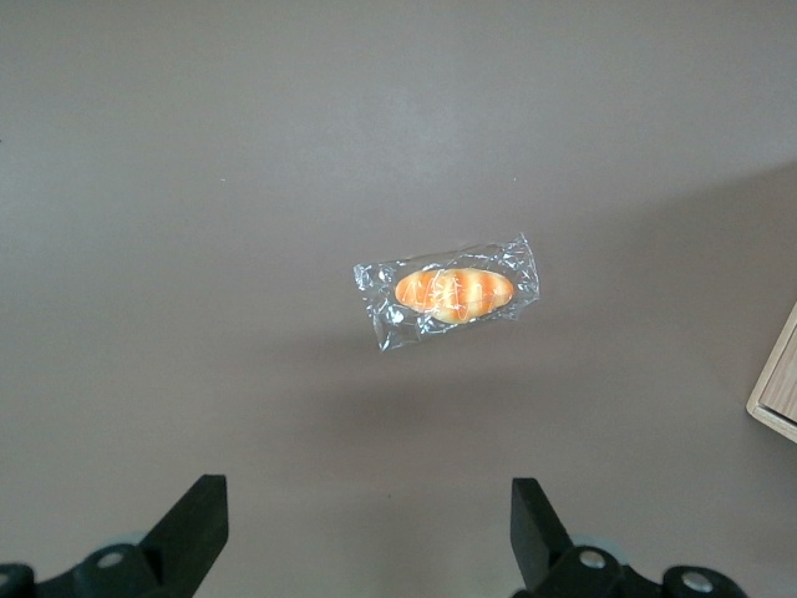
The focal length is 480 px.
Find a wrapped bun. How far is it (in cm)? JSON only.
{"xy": [453, 292], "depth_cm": 52.5}
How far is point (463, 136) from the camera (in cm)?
52.8
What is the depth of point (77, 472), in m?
0.59
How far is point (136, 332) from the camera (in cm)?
56.6
